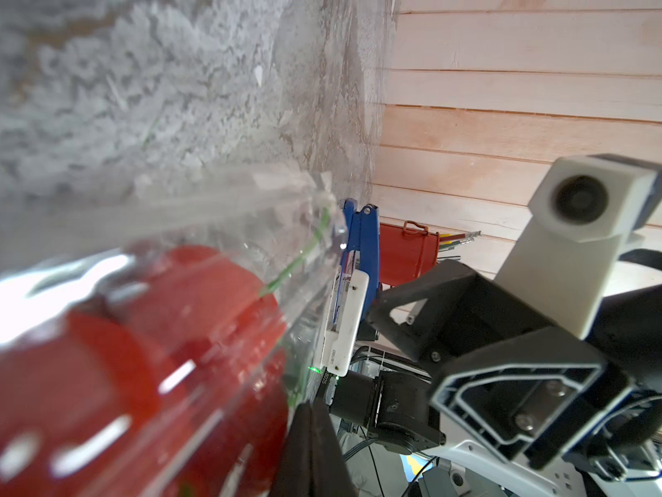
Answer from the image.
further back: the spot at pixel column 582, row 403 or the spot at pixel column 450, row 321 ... spot at pixel column 450, row 321
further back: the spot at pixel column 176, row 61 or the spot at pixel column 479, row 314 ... spot at pixel column 479, row 314
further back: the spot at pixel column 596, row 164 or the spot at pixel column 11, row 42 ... spot at pixel column 596, row 164
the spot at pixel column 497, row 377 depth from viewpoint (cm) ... 12.5
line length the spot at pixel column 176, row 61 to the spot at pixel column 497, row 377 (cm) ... 15.7
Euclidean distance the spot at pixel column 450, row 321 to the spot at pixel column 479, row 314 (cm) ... 1.8
